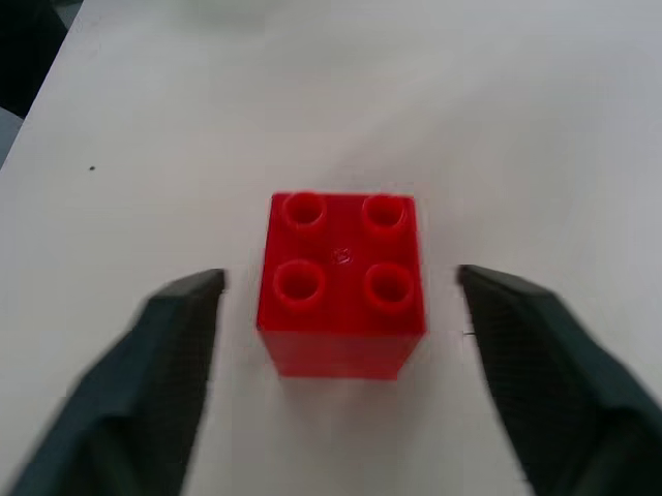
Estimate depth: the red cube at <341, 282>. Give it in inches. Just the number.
3.7
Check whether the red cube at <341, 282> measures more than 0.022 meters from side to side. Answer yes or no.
yes
